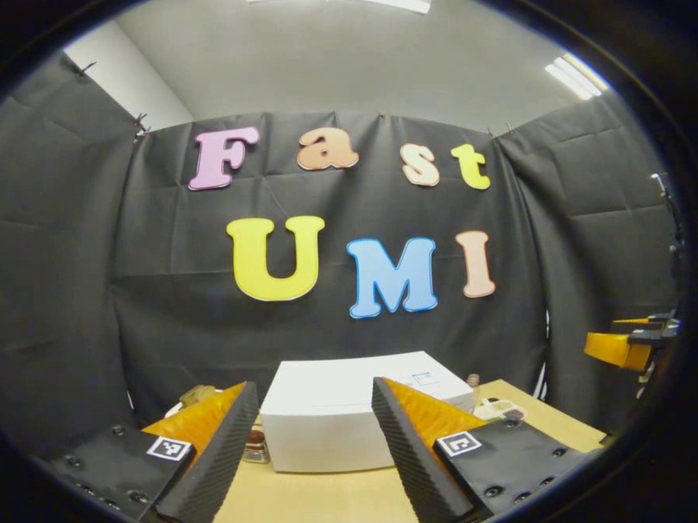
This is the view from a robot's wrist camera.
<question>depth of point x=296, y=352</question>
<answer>792 millimeters</answer>
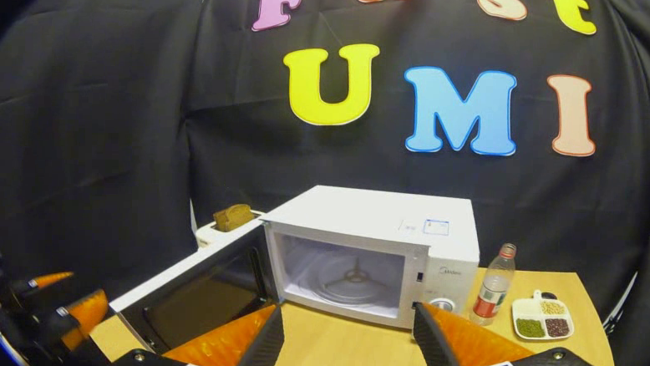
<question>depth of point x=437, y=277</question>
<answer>361 millimeters</answer>
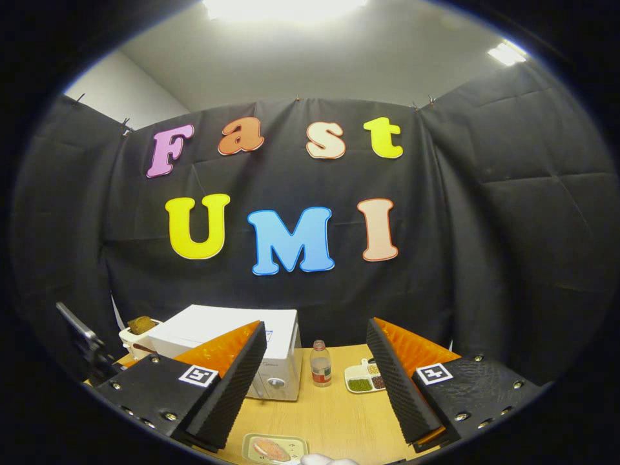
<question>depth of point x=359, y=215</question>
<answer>864 millimeters</answer>
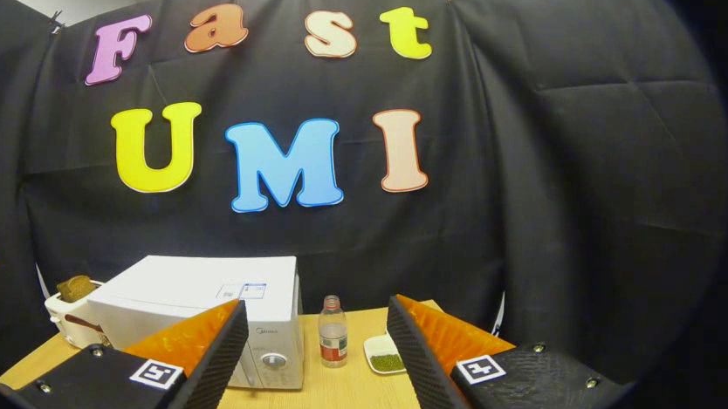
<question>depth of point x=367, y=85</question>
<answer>841 millimeters</answer>
